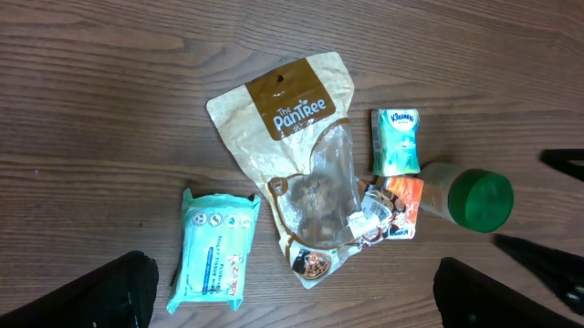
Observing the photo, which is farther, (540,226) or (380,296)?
(540,226)

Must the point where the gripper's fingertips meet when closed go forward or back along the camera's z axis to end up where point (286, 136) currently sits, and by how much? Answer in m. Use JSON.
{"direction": "forward", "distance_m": 0.192}

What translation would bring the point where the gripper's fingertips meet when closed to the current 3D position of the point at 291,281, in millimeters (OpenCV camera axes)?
(-1, 105, 256)

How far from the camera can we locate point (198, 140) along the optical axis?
297 millimetres

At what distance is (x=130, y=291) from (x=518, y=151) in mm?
505

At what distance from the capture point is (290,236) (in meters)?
0.319

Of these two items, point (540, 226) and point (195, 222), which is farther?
point (540, 226)

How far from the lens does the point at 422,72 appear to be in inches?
14.10

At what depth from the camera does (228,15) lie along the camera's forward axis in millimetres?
288

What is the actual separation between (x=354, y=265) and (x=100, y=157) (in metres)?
0.305

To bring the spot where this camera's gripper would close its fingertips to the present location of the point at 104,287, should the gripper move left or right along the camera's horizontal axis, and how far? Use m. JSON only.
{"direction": "left", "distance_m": 0.046}

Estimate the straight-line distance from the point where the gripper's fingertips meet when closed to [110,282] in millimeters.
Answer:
50

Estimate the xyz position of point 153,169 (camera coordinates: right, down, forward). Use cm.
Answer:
(-13.7, 0.5, 28.9)

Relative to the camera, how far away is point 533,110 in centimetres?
41.9

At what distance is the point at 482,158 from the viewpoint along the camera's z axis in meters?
0.405

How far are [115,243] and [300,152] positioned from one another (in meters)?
0.204

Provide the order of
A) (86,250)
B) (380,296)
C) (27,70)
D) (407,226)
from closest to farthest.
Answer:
1. (27,70)
2. (86,250)
3. (407,226)
4. (380,296)

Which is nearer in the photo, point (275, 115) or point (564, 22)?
point (275, 115)

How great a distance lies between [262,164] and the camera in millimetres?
301

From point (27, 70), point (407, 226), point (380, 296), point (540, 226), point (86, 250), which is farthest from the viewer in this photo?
point (540, 226)

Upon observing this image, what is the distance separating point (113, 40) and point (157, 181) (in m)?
0.135

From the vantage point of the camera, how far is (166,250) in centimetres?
30.4

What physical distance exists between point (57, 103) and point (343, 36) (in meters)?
0.284

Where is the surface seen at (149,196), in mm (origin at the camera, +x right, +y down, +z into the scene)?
(-143, 31, 292)

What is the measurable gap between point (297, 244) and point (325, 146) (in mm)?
110

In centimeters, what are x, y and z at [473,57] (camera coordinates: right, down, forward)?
(23.0, -13.7, 37.6)

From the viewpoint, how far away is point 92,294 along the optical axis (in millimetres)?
70
